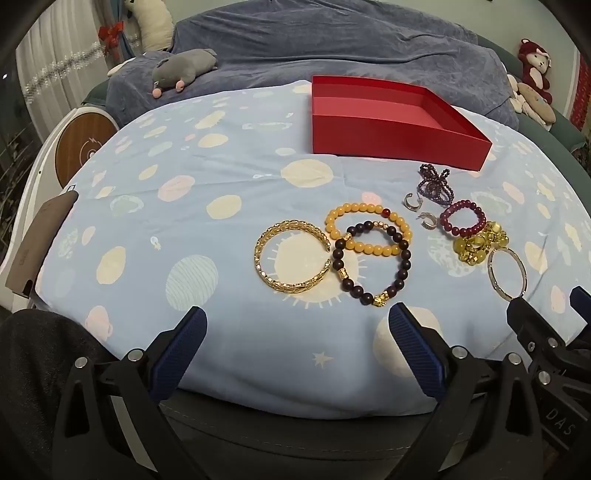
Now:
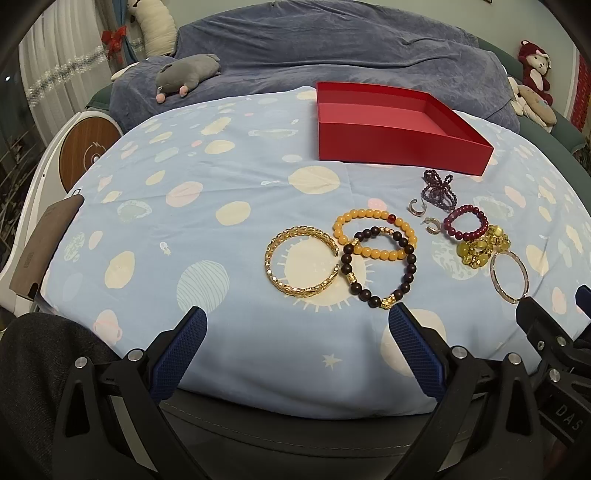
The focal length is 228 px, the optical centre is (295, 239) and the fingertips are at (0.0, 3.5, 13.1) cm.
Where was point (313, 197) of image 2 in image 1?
[305, 190]
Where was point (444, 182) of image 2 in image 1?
[441, 177]
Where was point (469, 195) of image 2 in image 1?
[466, 190]
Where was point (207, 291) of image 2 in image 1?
[196, 286]
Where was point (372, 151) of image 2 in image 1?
[366, 144]
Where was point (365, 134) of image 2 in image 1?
[360, 127]
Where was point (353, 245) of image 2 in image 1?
[345, 240]
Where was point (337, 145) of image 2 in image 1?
[331, 138]
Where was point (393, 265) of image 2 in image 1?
[387, 260]
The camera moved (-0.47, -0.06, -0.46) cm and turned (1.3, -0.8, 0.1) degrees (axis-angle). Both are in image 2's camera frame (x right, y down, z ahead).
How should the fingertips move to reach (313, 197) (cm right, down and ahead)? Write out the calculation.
Same point in image 1: (305, 190)
Lens distortion: small
With the camera's turn undone = (305, 190) rotated by (-1.3, 0.8, -0.1) degrees = (308, 195)
Shift in x = 308 − 313 = -5 px, too small to triangulate
Depth ≈ 21.7 cm
Right of the camera = (x − centre x) × depth / focal length = (313 − 295) × 21.7 / 228 = 1.7 cm
Down from the camera = (y − centre y) × depth / focal length = (197 − 239) × 21.7 / 228 = -4.0 cm
From the fingertips = (right, down, depth) − fingertips = (1.7, -4.0, 21.7) − (0.0, 3.5, 13.1) = (1.7, -7.5, 8.6) cm
Between the fingers? no
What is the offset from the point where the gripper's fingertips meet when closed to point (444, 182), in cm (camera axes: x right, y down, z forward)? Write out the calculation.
Same point in image 1: (441, 177)
Lens distortion: too large to triangulate
Depth ≈ 21.0 cm
Right of the camera ≈ 16.7 cm
Down from the camera ≈ -6.4 cm
From the fingertips = (right, down, depth) − fingertips = (16.7, -6.4, 21.0) − (0.0, 3.5, 13.1) = (16.7, -9.9, 7.9) cm
Between the fingers? no
